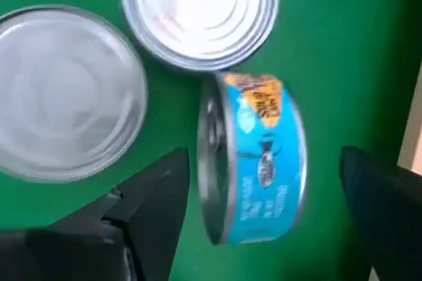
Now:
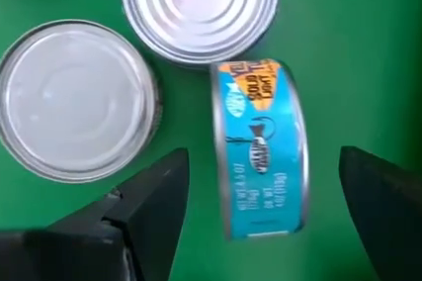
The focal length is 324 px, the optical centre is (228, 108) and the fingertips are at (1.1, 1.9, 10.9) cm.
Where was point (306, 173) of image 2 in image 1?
[303, 188]
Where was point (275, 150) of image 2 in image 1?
[280, 167]
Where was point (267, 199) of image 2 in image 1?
[267, 210]
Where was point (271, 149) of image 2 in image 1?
[277, 166]
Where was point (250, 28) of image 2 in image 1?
[248, 40]
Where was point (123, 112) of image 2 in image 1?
[110, 111]
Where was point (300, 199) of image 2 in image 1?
[295, 211]
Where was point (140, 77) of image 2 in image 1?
[133, 77]
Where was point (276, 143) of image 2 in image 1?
[281, 160]
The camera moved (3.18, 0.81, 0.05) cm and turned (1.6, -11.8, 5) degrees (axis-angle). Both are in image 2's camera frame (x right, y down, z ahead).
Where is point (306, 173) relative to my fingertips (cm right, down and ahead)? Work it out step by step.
In image 1: (303, 188)
Lens distortion: small
With the camera's turn undone = (303, 188) rotated by (-1.6, 11.8, -5) degrees = (387, 194)
Disparity in x = 387 - 306 = 81 px
Pixels from centre = 387 - 228 = 159 px
Depth = (focal length * move right - pixels from centre * move ahead) / disparity = (324 * 3.18 - 159 * 0.05) / 81 = (1030.32 - 7.95) / 81 = 1022.37 / 81 = 12.6 cm
Right of the camera = (x - centre x) * depth / focal length = (306 - 228) * 12.6 / 324 = 3.0 cm
Down from the camera = (y - centre y) * depth / focal length = (173 - 108) * 12.6 / 324 = 2.5 cm
Offset = (right, down, depth) - fingertips = (3.0, 2.5, 12.6) - (1.1, 1.9, 10.9) = (1.9, 0.6, 1.7) cm
Would the fingertips close on that exact spot? maybe
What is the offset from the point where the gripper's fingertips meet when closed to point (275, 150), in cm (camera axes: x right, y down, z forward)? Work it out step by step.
In image 1: (280, 167)
Lens distortion: small
With the camera's turn undone = (280, 167) rotated by (-1.6, 11.8, -5) degrees = (358, 172)
Disparity in x = 358 - 275 = 83 px
Pixels from centre = 358 - 228 = 130 px
Depth = (focal length * move right - pixels from centre * move ahead) / disparity = (324 * 3.18 - 130 * 0.05) / 83 = (1030.32 - 6.5) / 83 = 1023.82 / 83 = 12.3 cm
Right of the camera = (x - centre x) * depth / focal length = (275 - 228) * 12.3 / 324 = 1.8 cm
Down from the camera = (y - centre y) * depth / focal length = (150 - 108) * 12.3 / 324 = 1.6 cm
Offset = (right, down, depth) - fingertips = (1.8, 1.6, 12.3) - (1.1, 1.9, 10.9) = (0.7, -0.3, 1.4) cm
Would the fingertips close on that exact spot? maybe
